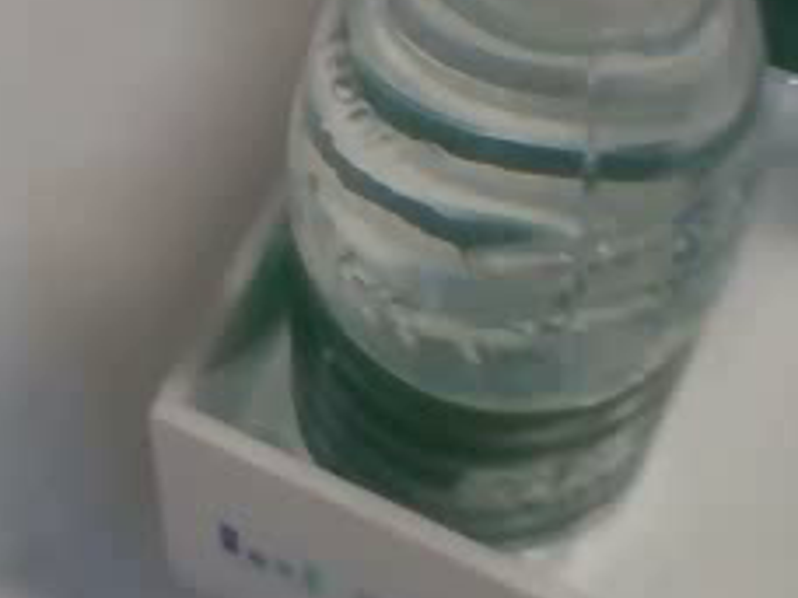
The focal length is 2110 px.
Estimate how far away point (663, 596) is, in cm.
36.6
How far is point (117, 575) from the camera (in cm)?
36.4
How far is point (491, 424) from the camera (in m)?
0.287
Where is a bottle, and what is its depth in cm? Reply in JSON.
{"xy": [530, 89], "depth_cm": 23.0}
